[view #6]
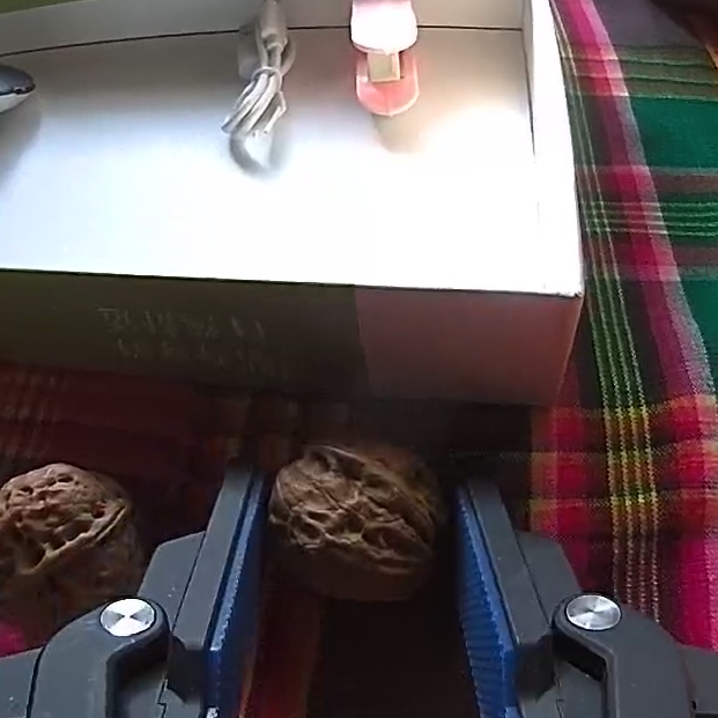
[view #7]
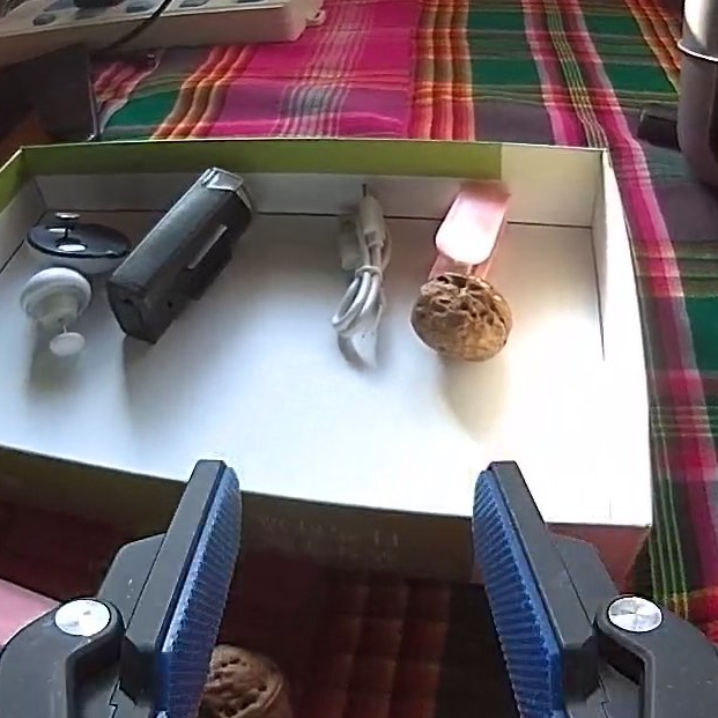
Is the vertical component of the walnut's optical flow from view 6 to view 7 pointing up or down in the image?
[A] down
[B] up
B
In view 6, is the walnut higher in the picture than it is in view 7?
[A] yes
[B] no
B
